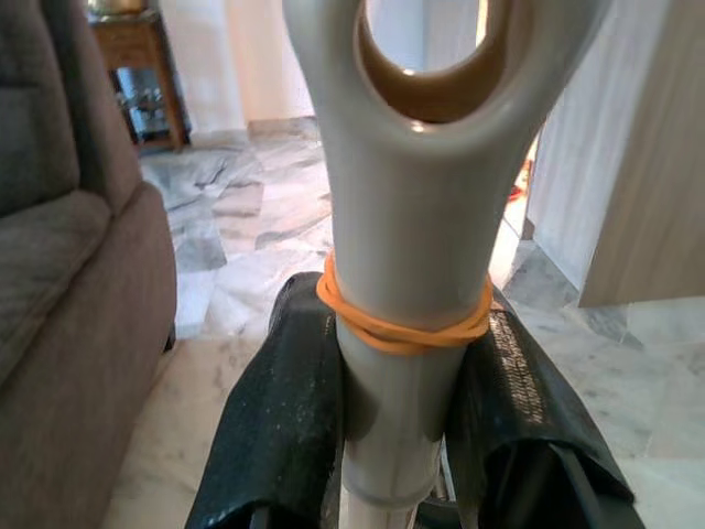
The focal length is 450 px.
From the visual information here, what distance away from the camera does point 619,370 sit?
3.451 feet

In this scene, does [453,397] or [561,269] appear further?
[561,269]

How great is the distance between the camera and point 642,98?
0.95 meters

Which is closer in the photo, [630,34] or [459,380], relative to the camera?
[459,380]

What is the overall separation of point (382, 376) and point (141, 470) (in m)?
1.04

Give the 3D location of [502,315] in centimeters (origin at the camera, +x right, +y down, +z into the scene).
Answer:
(2.8, 1.0, 8.5)

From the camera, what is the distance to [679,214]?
1.10 metres

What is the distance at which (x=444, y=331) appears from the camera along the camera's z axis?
61 millimetres

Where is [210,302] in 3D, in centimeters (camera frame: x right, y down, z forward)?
(-44.1, 12.0, 136.6)

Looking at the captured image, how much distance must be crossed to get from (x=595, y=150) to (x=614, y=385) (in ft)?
1.87

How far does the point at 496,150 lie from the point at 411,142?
12 mm

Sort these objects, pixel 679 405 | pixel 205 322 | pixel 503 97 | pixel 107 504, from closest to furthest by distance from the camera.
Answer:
pixel 503 97
pixel 107 504
pixel 679 405
pixel 205 322

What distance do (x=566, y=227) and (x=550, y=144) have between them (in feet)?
0.83

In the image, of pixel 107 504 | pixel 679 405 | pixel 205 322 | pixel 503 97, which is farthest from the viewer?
pixel 205 322

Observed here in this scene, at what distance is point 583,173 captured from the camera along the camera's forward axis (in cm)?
117.9

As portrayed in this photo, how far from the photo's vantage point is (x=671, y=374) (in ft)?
3.39

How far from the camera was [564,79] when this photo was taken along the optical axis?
0.07 m

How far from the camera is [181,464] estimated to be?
917 millimetres

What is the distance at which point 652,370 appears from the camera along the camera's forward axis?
3.435 ft

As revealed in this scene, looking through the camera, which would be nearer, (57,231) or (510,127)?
(510,127)

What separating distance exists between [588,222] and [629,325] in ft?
0.96

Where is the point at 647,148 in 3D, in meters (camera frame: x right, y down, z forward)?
(0.649, -0.256, 1.000)

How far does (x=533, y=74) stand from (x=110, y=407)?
2.976 ft
